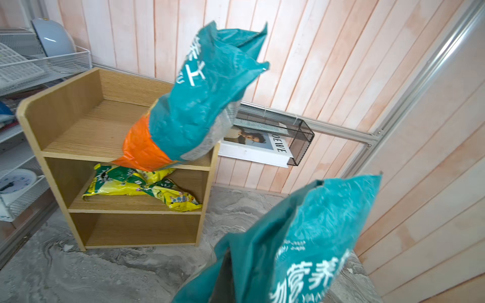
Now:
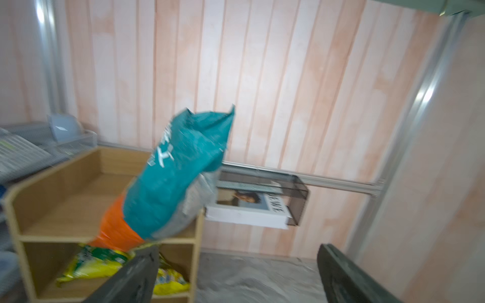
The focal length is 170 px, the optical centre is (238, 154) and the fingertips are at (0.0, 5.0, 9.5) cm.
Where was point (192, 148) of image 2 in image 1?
[230, 65]
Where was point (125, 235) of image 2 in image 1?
[152, 155]
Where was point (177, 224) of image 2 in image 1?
[202, 149]
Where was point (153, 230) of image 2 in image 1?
[184, 151]
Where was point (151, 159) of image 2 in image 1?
[179, 76]
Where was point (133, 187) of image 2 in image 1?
[157, 108]
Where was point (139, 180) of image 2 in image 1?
[168, 99]
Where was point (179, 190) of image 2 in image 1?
[216, 110]
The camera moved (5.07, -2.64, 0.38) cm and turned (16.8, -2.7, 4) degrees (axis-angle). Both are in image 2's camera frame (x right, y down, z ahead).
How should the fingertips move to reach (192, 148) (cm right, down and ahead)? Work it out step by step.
Same point in image 1: (230, 65)
Lens distortion: small
Corrected for the turn = (230, 65) rotated by (-16.8, 2.7, -4) degrees = (235, 122)
Shift in x = 235 - 192 = 43 px
Pixels from centre = 235 - 238 = -3 px
Depth = (focal length * move right - pixels from centre * move ahead) / shift = (170 * 5.07 - (-3) * 0.38) / 43 = (861.9 - (-1.14)) / 43 = 863.04 / 43 = 20.1 cm
Right of the camera = (x - centre x) * depth / focal length = (192 - 238) * 20.1 / 170 = -5.4 cm
Down from the camera = (y - centre y) * depth / focal length = (148 - 154) * 20.1 / 170 = -0.7 cm
Offset = (right, down, depth) - fingertips = (-5.4, -0.7, 20.1) - (0.0, 5.0, 9.5) = (-5.4, -5.7, 10.6) cm
Would closing now pinch that exact spot? no
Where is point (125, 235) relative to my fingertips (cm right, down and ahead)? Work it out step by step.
Same point in image 1: (152, 155)
Lens distortion: small
Corrected for the turn = (152, 155) rotated by (-16.8, 2.7, -4) degrees = (160, 212)
Shift in x = 160 - 125 = 35 px
Pixels from centre = 160 - 238 = -78 px
Depth = (focal length * move right - pixels from centre * move ahead) / shift = (170 * 5.07 - (-78) * 0.38) / 35 = (861.9 - (-29.64)) / 35 = 891.54 / 35 = 25.5 cm
Right of the camera: about -17.0 cm
Down from the camera: about 11.4 cm
Offset = (right, down, depth) - fingertips = (-17.0, 11.4, 25.5) - (0.0, 5.0, 9.5) = (-17.0, 6.4, 16.0) cm
Would closing now pinch that exact spot? no
